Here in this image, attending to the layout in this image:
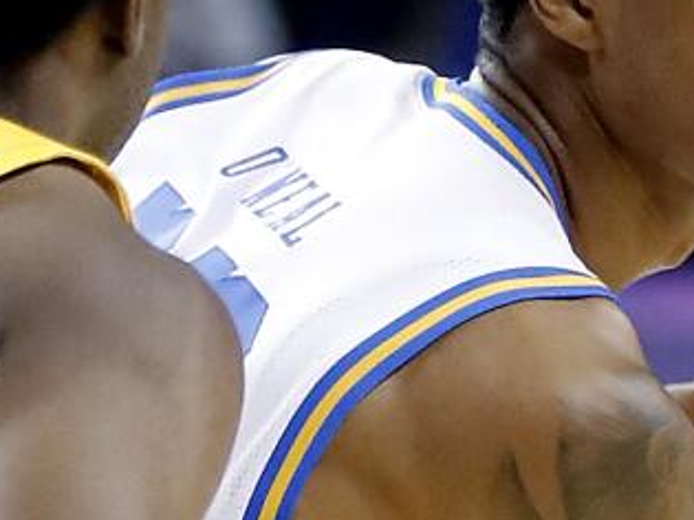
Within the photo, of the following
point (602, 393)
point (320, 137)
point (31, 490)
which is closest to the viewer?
point (31, 490)

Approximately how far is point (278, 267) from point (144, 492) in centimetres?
208

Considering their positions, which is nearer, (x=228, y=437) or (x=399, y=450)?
(x=228, y=437)

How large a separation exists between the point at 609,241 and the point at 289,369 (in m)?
1.11

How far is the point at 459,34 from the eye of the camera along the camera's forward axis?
14.9 meters

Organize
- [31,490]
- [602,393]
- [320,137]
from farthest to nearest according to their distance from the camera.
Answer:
1. [320,137]
2. [602,393]
3. [31,490]

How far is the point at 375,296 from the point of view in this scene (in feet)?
17.3

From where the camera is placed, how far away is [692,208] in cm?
630

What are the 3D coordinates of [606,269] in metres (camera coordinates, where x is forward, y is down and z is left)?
(6.32, 0.01, -0.31)

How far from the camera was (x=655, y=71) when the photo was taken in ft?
19.8

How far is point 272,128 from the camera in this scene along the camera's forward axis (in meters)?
6.12

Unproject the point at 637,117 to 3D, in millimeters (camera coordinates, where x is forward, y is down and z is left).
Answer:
(6073, -161, -329)

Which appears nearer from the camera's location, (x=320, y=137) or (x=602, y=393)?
(x=602, y=393)

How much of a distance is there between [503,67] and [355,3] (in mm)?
9179

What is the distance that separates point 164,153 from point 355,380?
1066mm

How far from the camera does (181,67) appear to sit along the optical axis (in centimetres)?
1433

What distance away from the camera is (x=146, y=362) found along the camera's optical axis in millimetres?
3532

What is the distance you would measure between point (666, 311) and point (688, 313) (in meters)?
0.06

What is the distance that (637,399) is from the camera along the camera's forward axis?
501cm

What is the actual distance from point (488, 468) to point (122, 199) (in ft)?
3.97

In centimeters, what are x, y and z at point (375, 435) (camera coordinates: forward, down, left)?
(515, 17, -3)

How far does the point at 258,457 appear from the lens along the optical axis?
5184 mm

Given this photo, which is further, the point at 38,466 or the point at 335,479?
the point at 335,479
